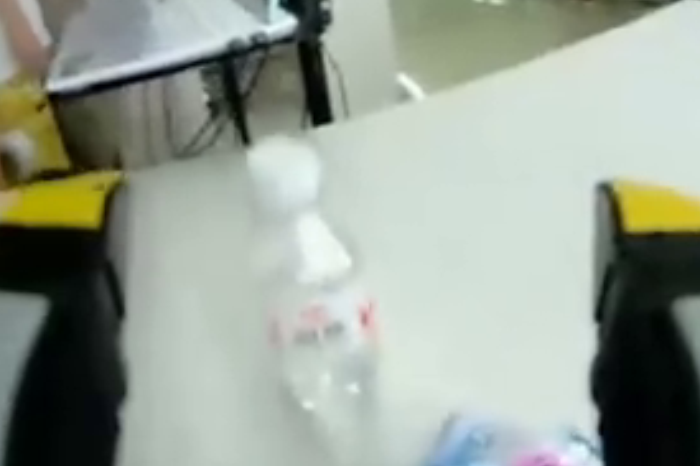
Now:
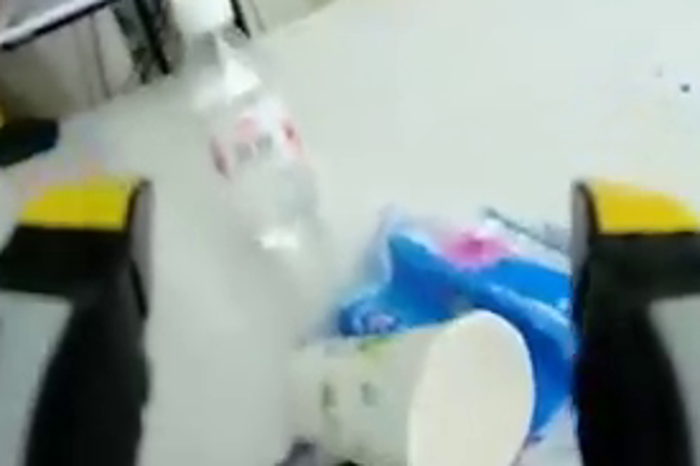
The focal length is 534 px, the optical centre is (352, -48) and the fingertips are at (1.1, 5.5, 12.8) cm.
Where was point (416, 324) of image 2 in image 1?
out of view
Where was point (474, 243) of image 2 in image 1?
out of view
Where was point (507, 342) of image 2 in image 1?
out of view
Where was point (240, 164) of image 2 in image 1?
[299, 344]
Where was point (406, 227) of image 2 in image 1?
[475, 456]
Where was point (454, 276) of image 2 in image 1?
out of view
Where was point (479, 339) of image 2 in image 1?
out of view
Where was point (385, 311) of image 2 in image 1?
out of view
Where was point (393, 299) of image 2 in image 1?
out of view
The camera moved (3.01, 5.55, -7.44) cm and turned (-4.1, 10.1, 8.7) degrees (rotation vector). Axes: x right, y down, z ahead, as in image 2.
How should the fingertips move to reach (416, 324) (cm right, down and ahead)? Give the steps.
Same point in image 1: out of view, so can't triangulate
Depth by eye ~ 20.7 cm
Right of the camera ~ 3.0 cm
Down from the camera ~ 17.6 cm
Offset = (right, down, depth) - fingertips = (3.0, 17.6, 20.7) - (1.1, 5.5, 12.8) = (1.9, 12.1, 7.9) cm
Would closing now pinch that exact spot? no
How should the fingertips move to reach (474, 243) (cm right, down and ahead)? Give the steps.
Same point in image 1: out of view, so can't triangulate
Depth by eye ~ 25.0 cm
Right of the camera ~ 6.5 cm
Down from the camera ~ 15.5 cm
Offset = (right, down, depth) - fingertips = (6.5, 15.5, 25.0) - (1.1, 5.5, 12.8) = (5.4, 10.0, 12.2) cm
Would closing now pinch that exact spot? no
